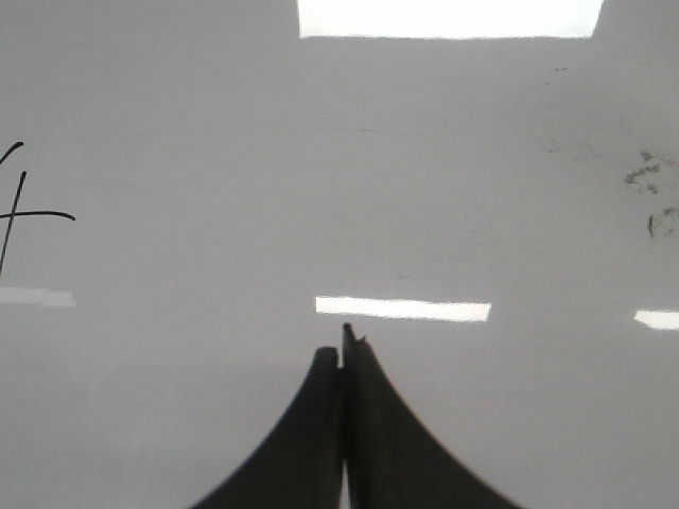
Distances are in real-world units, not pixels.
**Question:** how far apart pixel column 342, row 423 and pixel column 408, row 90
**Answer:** Roughly 30.2 centimetres in a straight line.

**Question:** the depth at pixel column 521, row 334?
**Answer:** It's 32.6 centimetres away.

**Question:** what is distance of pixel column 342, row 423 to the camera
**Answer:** Roughly 8.7 centimetres from the viewpoint.

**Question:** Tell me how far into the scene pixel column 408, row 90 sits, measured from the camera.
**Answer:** Close to 35.4 centimetres.

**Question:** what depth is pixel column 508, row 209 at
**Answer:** The camera is 33.9 centimetres from pixel column 508, row 209.

